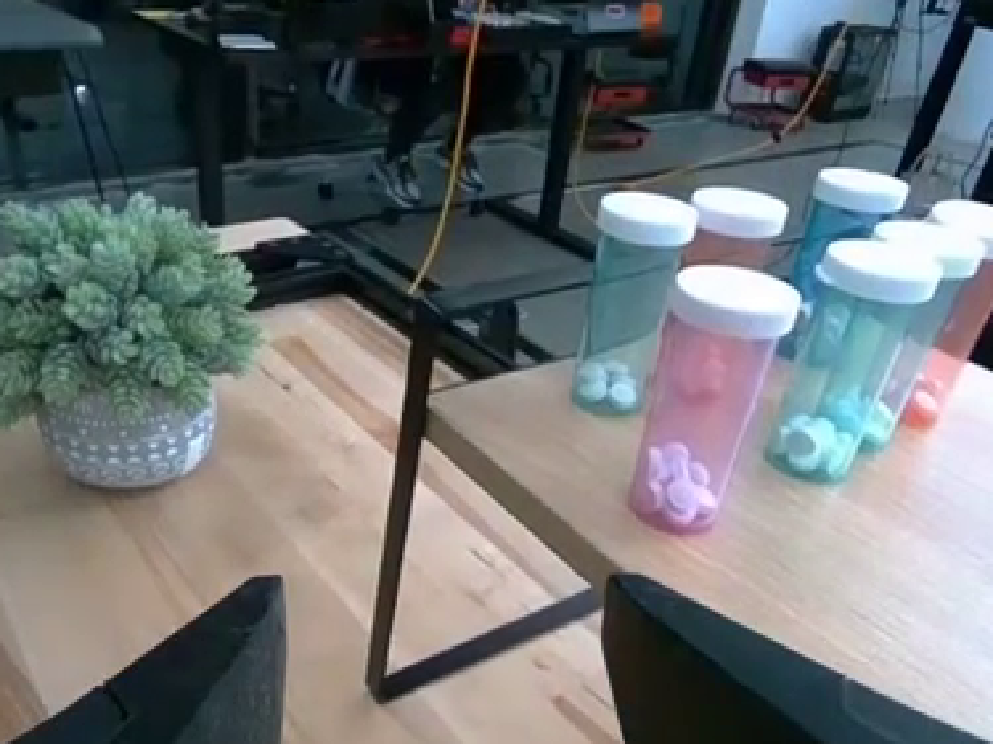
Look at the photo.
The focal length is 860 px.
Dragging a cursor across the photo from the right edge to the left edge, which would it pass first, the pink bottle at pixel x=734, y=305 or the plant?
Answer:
The pink bottle.
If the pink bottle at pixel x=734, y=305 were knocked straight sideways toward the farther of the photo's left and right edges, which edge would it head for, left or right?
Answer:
Left.
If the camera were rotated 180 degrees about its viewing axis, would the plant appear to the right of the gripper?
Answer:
Yes.
